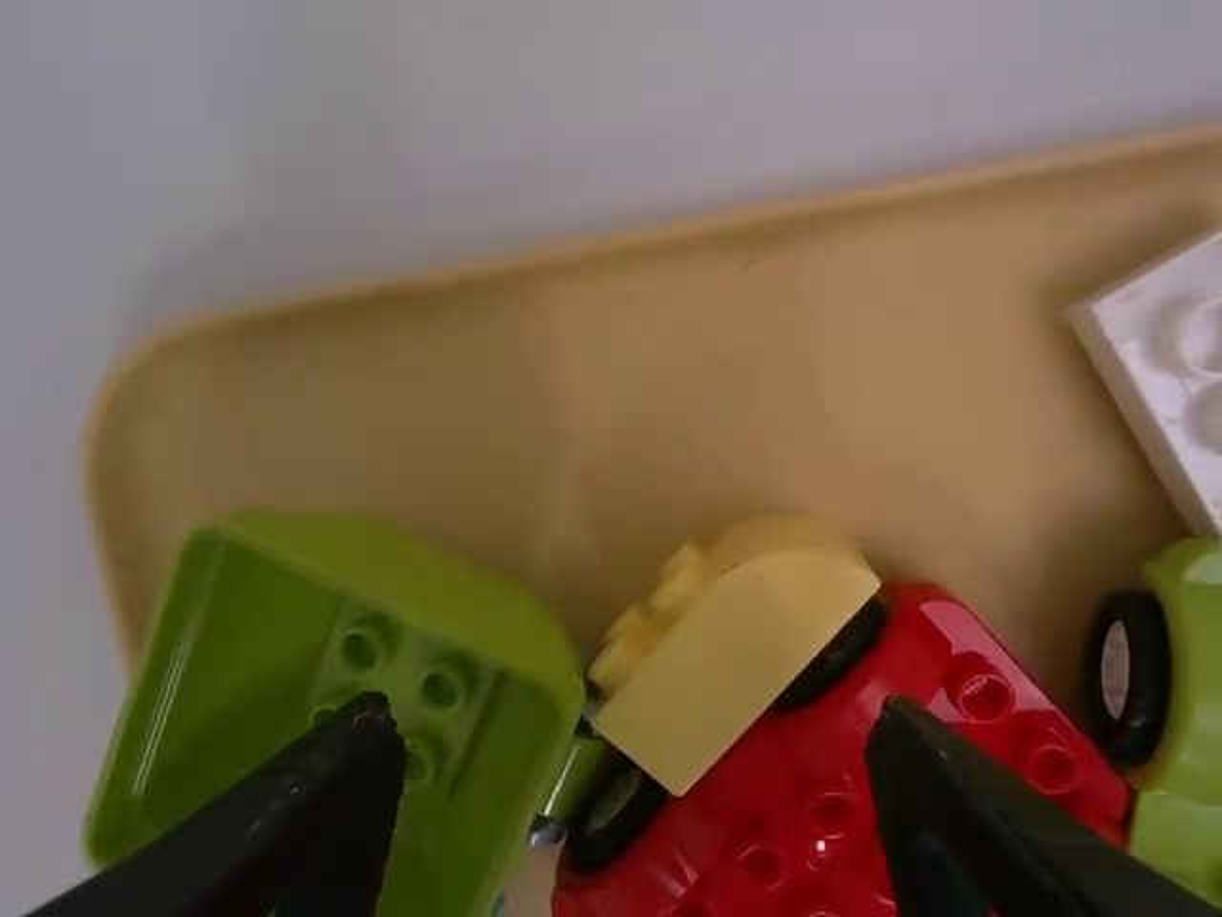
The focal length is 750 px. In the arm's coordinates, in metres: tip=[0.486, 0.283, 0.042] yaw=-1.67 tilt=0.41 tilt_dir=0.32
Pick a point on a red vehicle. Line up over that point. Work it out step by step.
Red vehicle: at (802, 824)
Spot straight below the gripper: (659, 665)
Gap right in the picture ≈ 0.023 m
Gap up in the picture ≈ -0.028 m
Picture right, in the arm's axes = (cos(yaw), sin(yaw)) = (cos(-1.67), sin(-1.67)) = (-0.099, -0.995)
Picture up, in the arm's axes = (-sin(yaw), cos(yaw)) = (0.995, -0.099)
Move = gap right × picture right + gap up × picture up = 0.023 × (-0.099, -0.995) + (-0.028) × (0.995, -0.099) = (-0.030, -0.020) m
Goal = tip + move = (0.486, 0.283) + (-0.030, -0.020) = (0.456, 0.263) m
Length of the move = √((-0.030)² + (-0.020)²) = 0.036 m
Lined up before moving (within 0.02 m)? 0.036 ≥ 0.02, so no
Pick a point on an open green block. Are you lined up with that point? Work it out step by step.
Open green block: at (518, 612)
Spot straight below the gripper: (659, 665)
Gap right in the picture ≈ -0.025 m
Gap up in the picture ≈ 0.007 m
Picture right, in the arm's axes = (cos(yaw), sin(yaw)) = (cos(-1.67), sin(-1.67)) = (-0.099, -0.995)
Picture up, in the arm's axes = (-sin(yaw), cos(yaw)) = (0.995, -0.099)
Move = gap right × picture right + gap up × picture up = -0.025 × (-0.099, -0.995) + 0.007 × (0.995, -0.099) = (0.009, 0.024) m
Goal = tip + move = (0.486, 0.283) + (0.009, 0.024) = (0.495, 0.307) m
Length of the move = √(0.009² + 0.024²) = 0.026 m
Lined up (within 0.02 m)? 0.026 ≥ 0.02, so no
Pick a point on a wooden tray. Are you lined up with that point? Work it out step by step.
Wooden tray: at (478, 383)
Spot straight below the gripper: (659, 665)
Gap right in the picture ≈ -0.039 m
Gap up in the picture ≈ 0.046 m
Picture right, in the arm's axes = (cos(yaw), sin(yaw)) = (cos(-1.67), sin(-1.67)) = (-0.099, -0.995)
Picture up, in the arm's axes = (-sin(yaw), cos(yaw)) = (0.995, -0.099)
Move = gap right × picture right + gap up × picture up = -0.039 × (-0.099, -0.995) + 0.046 × (0.995, -0.099) = (0.050, 0.034) m
Goal = tip + move = (0.486, 0.283) + (0.050, 0.034) = (0.536, 0.317) m
Length of the move = √(0.050² + 0.034²) = 0.060 m
Lined up (within 0.02 m)? 0.060 ≥ 0.02, so no
